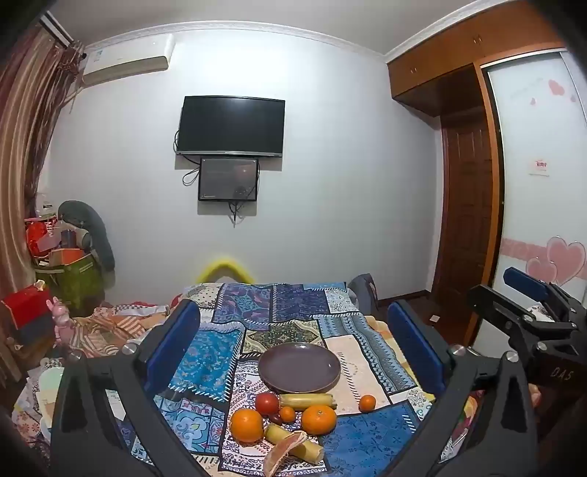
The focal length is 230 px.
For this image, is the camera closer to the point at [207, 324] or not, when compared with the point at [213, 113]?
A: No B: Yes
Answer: B
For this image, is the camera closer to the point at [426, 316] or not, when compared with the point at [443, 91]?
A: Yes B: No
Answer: B
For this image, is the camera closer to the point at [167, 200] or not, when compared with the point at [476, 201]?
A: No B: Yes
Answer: B
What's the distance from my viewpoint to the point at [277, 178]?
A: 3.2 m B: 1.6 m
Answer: B
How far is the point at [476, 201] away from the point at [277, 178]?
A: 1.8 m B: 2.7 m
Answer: A
